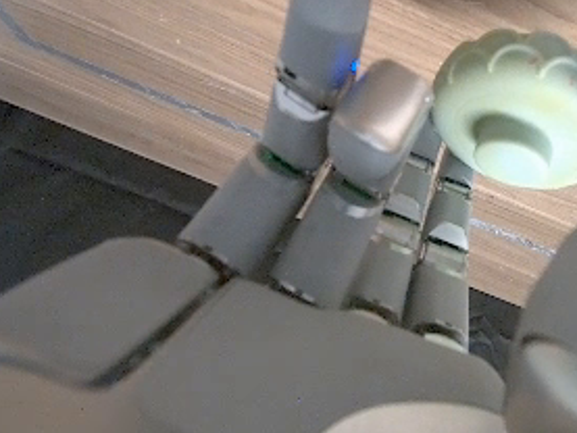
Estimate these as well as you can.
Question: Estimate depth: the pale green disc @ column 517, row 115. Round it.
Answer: 12 cm.

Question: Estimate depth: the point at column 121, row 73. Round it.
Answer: 47 cm.

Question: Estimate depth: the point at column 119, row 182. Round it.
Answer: 73 cm.

